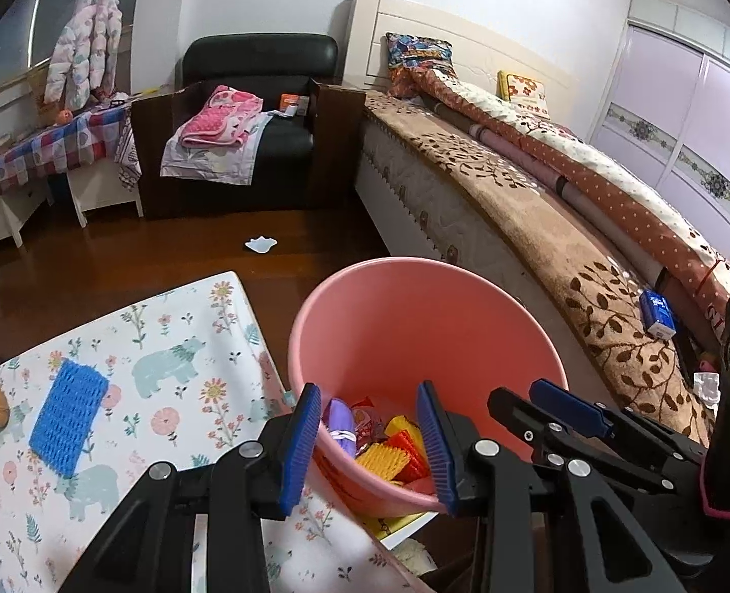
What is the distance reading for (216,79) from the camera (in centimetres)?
114.5

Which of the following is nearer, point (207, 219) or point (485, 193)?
point (485, 193)

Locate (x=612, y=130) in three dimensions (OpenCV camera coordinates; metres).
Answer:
(2.224, -1.558, 1.874)

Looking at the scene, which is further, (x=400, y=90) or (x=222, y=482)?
(x=400, y=90)

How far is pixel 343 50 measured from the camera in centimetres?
132.7

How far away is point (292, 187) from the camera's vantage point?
120.2 centimetres

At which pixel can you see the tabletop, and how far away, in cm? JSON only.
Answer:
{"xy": [179, 333], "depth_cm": 22.8}

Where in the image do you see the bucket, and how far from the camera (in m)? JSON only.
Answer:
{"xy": [424, 323], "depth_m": 0.332}

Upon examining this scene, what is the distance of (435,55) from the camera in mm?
1297

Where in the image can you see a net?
(68, 417)

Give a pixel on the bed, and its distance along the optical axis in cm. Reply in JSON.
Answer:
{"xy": [551, 211], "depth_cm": 54.3}

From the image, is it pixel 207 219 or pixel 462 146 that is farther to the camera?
pixel 207 219

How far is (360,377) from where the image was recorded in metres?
0.372

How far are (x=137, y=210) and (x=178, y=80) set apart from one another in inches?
29.76

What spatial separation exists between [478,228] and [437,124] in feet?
1.906

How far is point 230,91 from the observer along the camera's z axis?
3.506ft

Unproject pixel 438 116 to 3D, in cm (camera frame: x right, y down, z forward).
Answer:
(28.6, -72.3, 108.2)

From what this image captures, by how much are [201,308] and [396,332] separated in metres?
0.201

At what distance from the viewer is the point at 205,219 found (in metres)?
1.178

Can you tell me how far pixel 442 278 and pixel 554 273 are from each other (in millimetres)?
239

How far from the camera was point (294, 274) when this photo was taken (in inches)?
40.71
